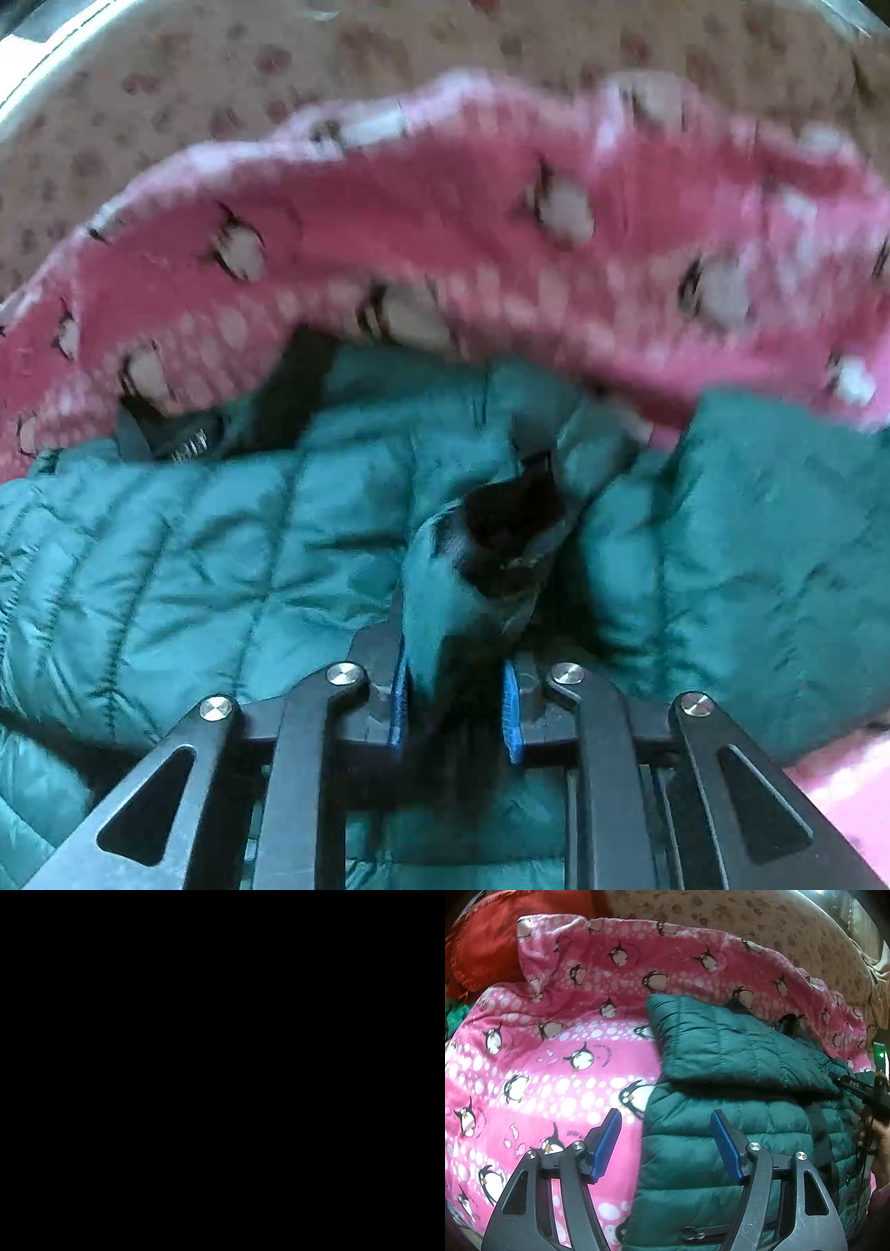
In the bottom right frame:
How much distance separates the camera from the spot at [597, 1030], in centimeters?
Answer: Approximately 26.9 cm.
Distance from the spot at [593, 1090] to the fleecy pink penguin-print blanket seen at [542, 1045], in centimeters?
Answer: Around 15.0 cm.
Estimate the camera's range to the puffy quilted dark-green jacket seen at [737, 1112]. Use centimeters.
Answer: I'd say 15.8 cm.
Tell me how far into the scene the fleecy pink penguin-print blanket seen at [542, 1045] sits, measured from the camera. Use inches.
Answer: That's 9.2 in.
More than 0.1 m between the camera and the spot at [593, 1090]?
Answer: Yep.
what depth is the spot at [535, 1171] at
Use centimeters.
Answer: It's 5.2 cm away.
